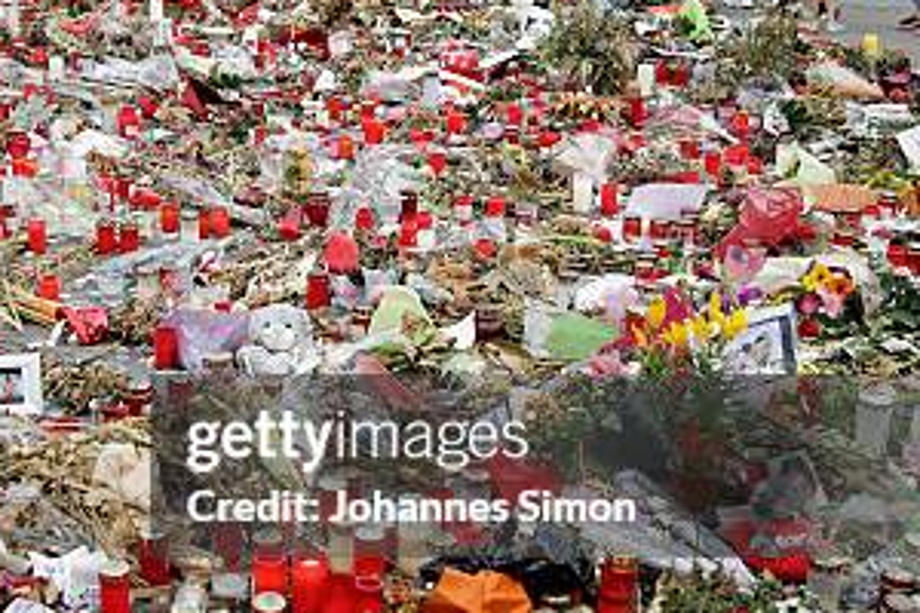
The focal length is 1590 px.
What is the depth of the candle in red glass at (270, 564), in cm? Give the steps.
Endpoints: (271, 534), (269, 591)
Actual span ≈ 13.8 cm
Apparent span = √((271 - 269)² + (591 - 534)²) = 57 px
Depth = focal length · actual span / apparent span = 1590 · 13.8 / 57 = 384.9 cm
